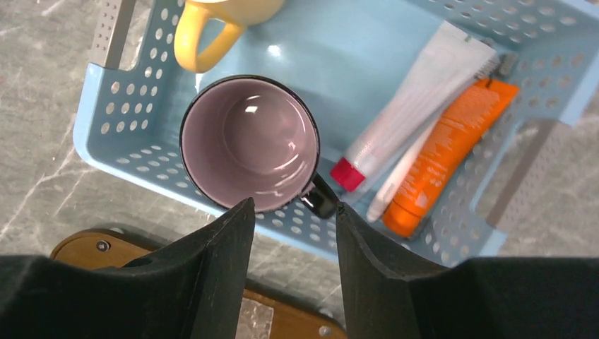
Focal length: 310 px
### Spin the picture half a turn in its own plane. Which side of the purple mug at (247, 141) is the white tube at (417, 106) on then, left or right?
Left

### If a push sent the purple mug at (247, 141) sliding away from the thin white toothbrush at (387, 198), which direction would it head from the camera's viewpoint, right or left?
Left

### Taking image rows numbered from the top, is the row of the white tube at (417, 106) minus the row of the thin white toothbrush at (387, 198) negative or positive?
Negative

